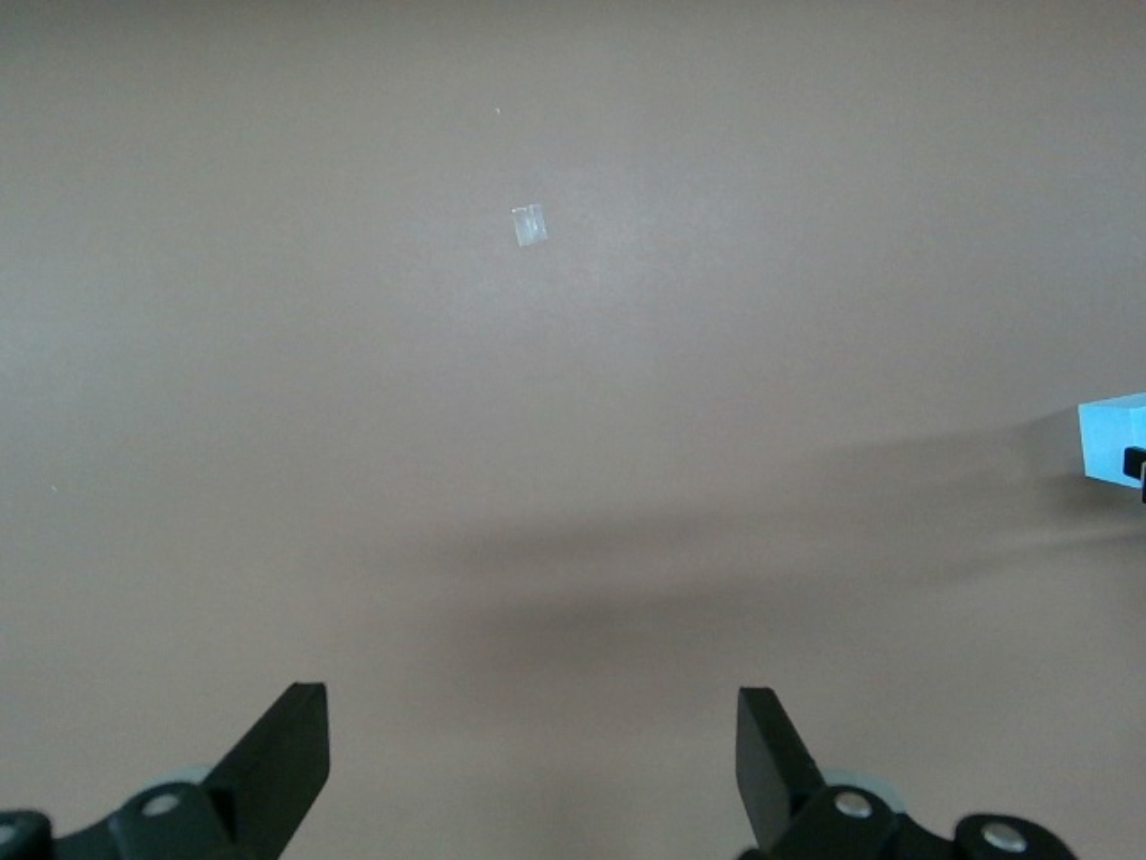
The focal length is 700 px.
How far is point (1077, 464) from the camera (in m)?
0.567
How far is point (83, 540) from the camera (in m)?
0.610
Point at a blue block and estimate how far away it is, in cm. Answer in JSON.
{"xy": [1112, 425], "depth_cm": 54.2}
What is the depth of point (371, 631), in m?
0.611
